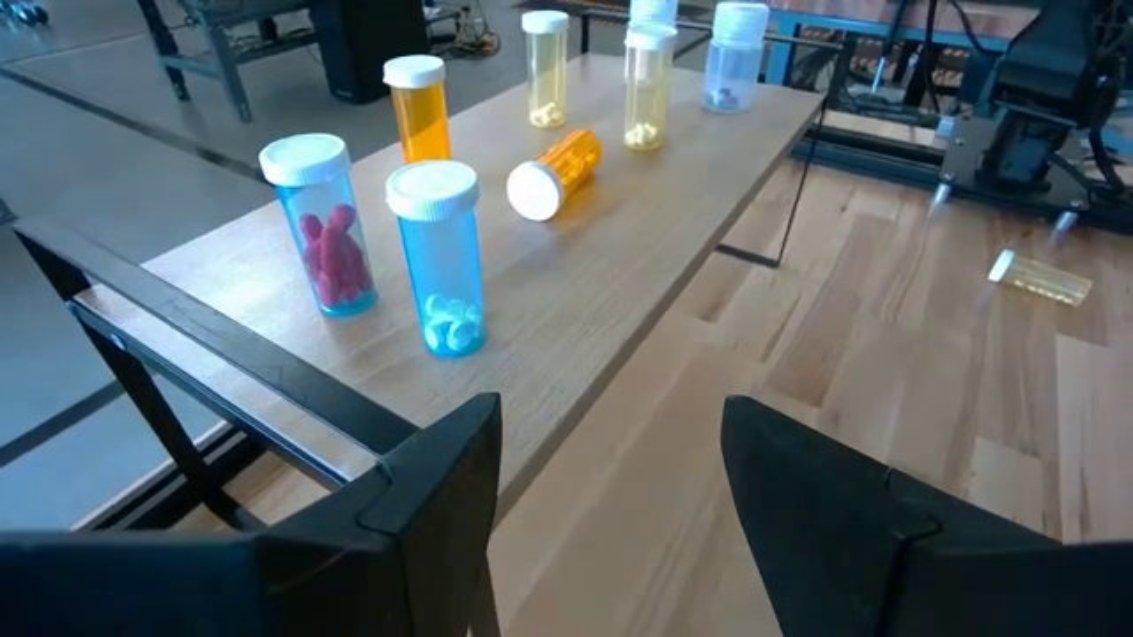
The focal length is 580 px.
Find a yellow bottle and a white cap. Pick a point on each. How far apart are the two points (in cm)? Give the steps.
Yellow bottle: pixel (544, 179), depth ≈ 26.0 cm
White cap: pixel (305, 160), depth ≈ 18.6 cm
Difference in the image plane ≈ 7.6 cm
Depth difference = 26.0 - 18.6 = 7.4 cm
Distance = √(difference in the image plane² + depth difference²) = √(7.6² + 7.4²) = 10.6 cm
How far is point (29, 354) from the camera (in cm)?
163.6
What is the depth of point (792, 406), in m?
0.38
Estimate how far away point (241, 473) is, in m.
0.33
